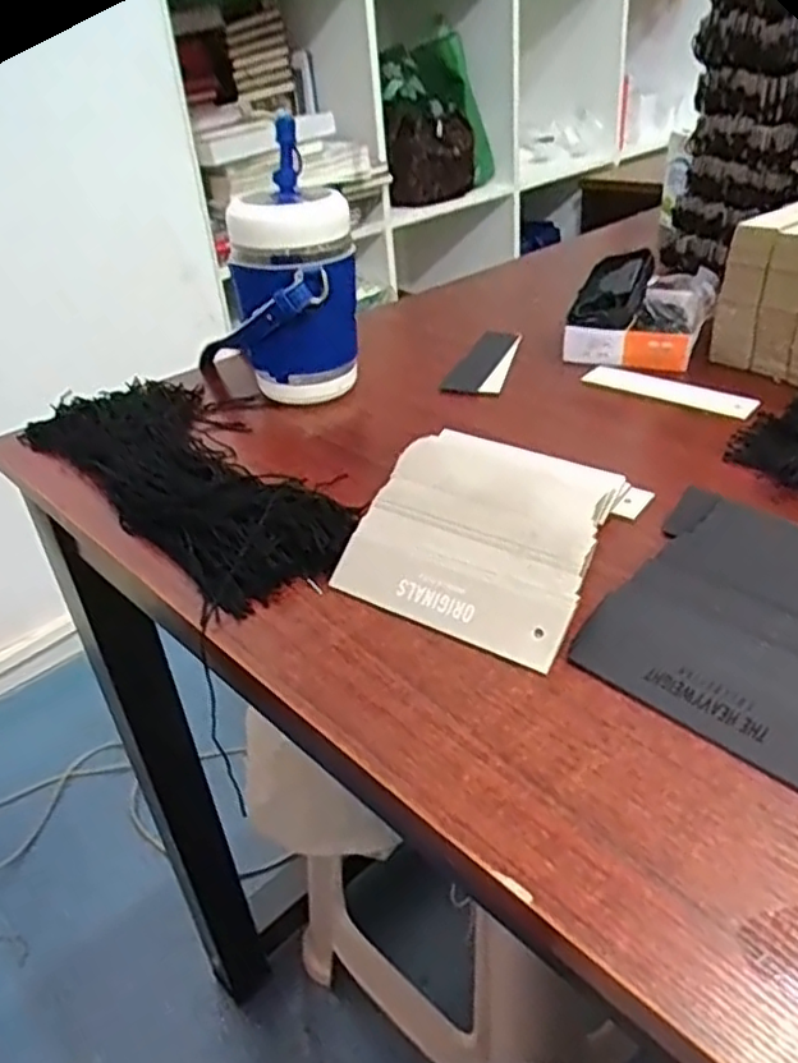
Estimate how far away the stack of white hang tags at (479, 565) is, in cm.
43.3
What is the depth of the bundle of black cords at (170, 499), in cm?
51.5
